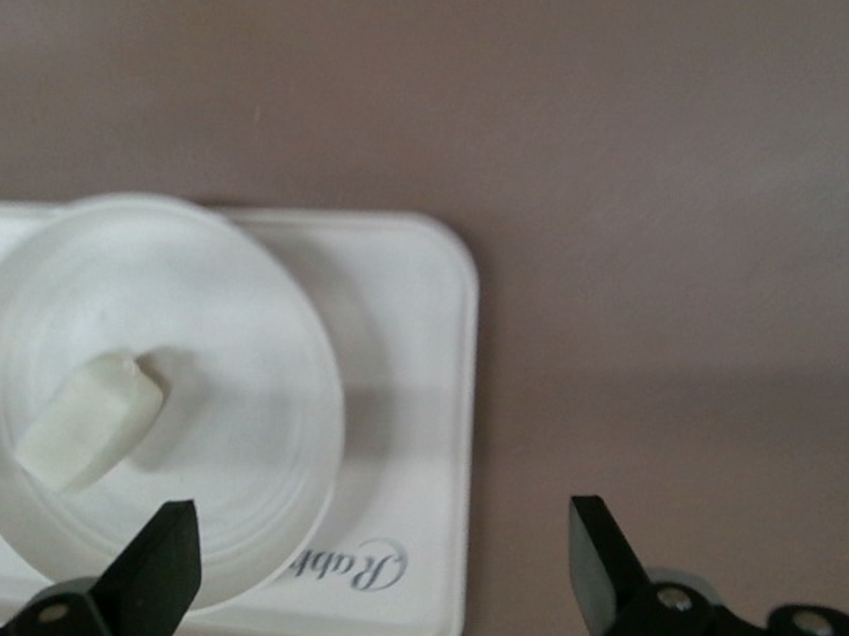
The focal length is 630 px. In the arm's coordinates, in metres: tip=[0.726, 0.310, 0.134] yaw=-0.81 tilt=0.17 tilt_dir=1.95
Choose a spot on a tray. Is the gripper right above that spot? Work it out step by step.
Tray: at (414, 373)
Spot straight below the gripper: (445, 392)
Error right in the picture ≈ -0.015 m
Error up in the picture ≈ 0.009 m
Picture right, in the arm's axes = (cos(yaw), sin(yaw)) = (cos(-0.81), sin(-0.81)) = (0.689, -0.724)
Picture up, in the arm's axes = (-sin(yaw), cos(yaw)) = (0.724, 0.689)
Move = error right × picture right + error up × picture up = -0.015 × (0.689, -0.724) + 0.009 × (0.724, 0.689) = (-0.004, 0.017) m
Target = tip + move = (0.726, 0.310) + (-0.004, 0.017) = (0.722, 0.327) m
Length of the move = √((-0.004)² + 0.017²) = 0.017 m
Lined up (within 0.02 m)? 0.017 < 0.02, so yes
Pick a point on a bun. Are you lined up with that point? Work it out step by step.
Bun: at (90, 421)
Spot straight below the gripper: (445, 392)
Error right in the picture ≈ -0.153 m
Error up in the picture ≈ -0.006 m
Picture right, in the arm's axes = (cos(yaw), sin(yaw)) = (cos(-0.81), sin(-0.81)) = (0.689, -0.724)
Picture up, in the arm's axes = (-sin(yaw), cos(yaw)) = (0.724, 0.689)
Move = error right × picture right + error up × picture up = -0.153 × (0.689, -0.724) + (-0.006) × (0.724, 0.689) = (-0.110, 0.107) m
Target = tip + move = (0.726, 0.310) + (-0.110, 0.107) = (0.616, 0.417) m
Length of the move = √((-0.110)² + 0.107²) = 0.153 m
Lined up (within 0.02 m)? 0.153 ≥ 0.02, so no
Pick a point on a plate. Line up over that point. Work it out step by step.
Plate: at (228, 294)
Spot straight below the gripper: (445, 392)
Error right in the picture ≈ -0.106 m
Error up in the picture ≈ 0.047 m
Picture right, in the arm's axes = (cos(yaw), sin(yaw)) = (cos(-0.81), sin(-0.81)) = (0.689, -0.724)
Picture up, in the arm's axes = (-sin(yaw), cos(yaw)) = (0.724, 0.689)
Move = error right × picture right + error up × picture up = -0.106 × (0.689, -0.724) + 0.047 × (0.724, 0.689) = (-0.039, 0.109) m
Target = tip + move = (0.726, 0.310) + (-0.039, 0.109) = (0.687, 0.419) m
Length of the move = √((-0.039)² + 0.109²) = 0.116 m
Lined up already (within 0.02 m)? 0.116 ≥ 0.02, so no
